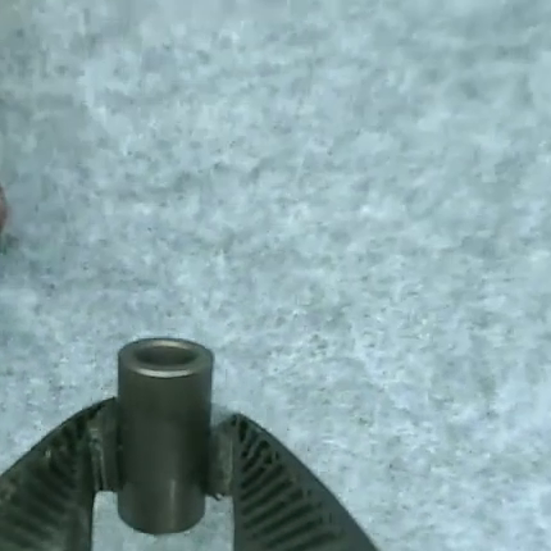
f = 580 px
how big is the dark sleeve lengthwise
3.9 cm
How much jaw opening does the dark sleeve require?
1.8 cm
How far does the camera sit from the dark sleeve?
10.6 cm
